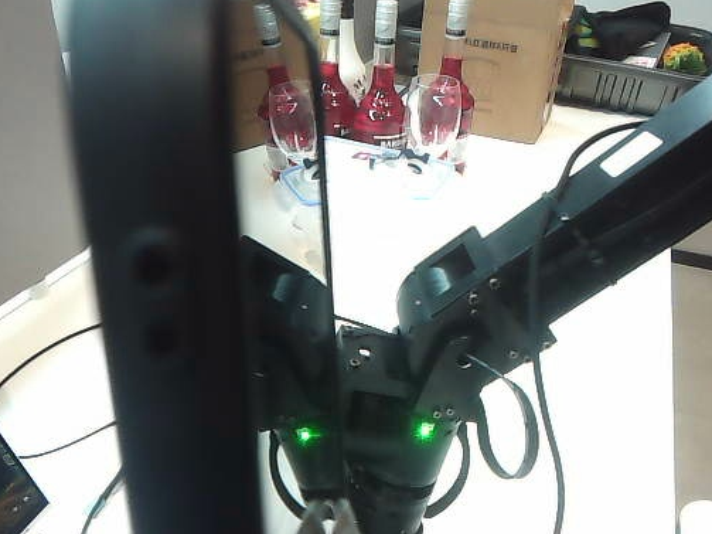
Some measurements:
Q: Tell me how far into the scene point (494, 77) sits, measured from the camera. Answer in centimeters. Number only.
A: 121.2
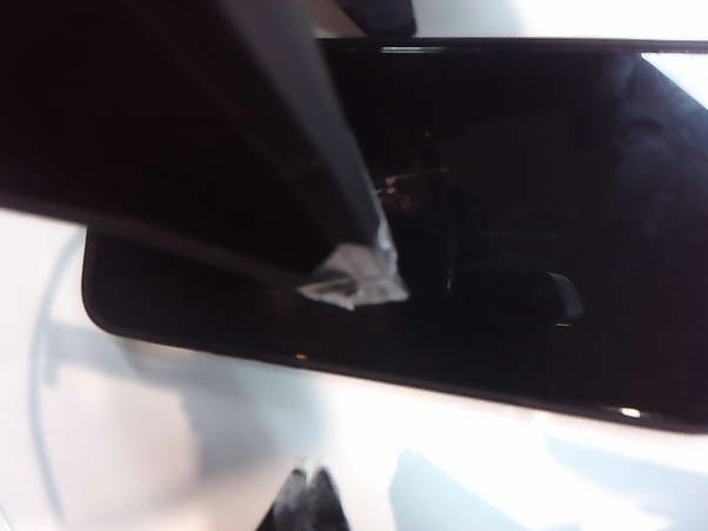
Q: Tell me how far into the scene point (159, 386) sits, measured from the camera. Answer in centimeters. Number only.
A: 15.5
